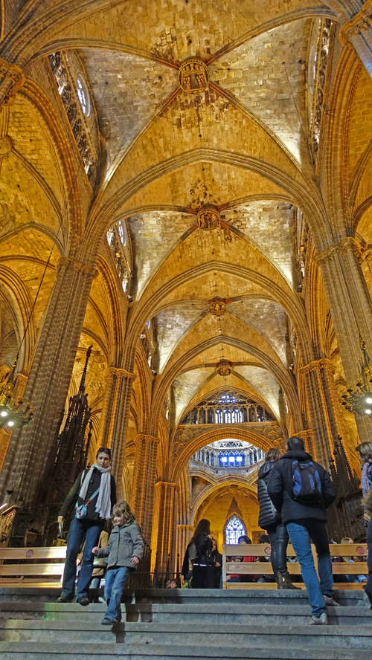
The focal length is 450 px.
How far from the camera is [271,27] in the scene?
1209cm

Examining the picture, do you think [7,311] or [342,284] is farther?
[7,311]

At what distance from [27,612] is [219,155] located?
1478 cm

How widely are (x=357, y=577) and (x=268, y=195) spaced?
12602 mm

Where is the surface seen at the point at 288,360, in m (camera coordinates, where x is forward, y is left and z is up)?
(23.39, -5.26, -1.55)

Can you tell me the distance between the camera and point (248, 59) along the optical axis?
45.4 ft

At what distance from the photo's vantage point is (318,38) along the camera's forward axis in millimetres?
12469

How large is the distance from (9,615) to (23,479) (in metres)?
5.41

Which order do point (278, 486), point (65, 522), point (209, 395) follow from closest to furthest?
point (278, 486) < point (65, 522) < point (209, 395)

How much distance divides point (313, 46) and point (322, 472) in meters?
13.2

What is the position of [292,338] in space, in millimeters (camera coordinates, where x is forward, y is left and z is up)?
(22656, -5283, -426)

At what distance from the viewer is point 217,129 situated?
1545 cm

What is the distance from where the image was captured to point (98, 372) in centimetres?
2344

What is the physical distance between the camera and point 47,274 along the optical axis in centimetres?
1786

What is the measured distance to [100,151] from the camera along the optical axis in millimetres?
15398

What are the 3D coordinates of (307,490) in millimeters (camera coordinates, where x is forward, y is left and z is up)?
(3697, -989, -1310)

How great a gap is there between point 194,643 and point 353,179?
1213 cm

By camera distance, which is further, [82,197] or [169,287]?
[169,287]

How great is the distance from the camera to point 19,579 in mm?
6742

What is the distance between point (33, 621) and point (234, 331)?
21.4 m

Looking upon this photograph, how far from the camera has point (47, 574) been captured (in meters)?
6.32

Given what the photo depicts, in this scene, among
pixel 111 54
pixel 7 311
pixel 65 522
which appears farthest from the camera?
pixel 7 311

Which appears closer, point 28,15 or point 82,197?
point 28,15
